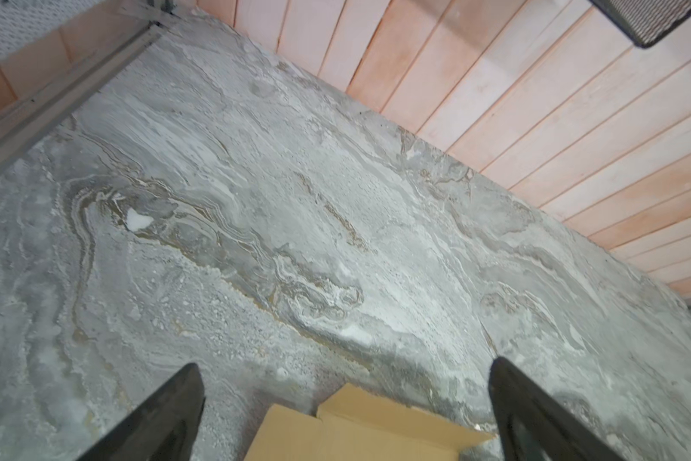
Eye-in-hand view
Input: Along the approach direction, how far must the gripper still advance to reach the cardboard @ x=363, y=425? [inches]
Output: 3.4
Input: Say the move that gets the fingers lined up with the cardboard. [inches] Count right and down as positive.
Output: +0.7, +7.2
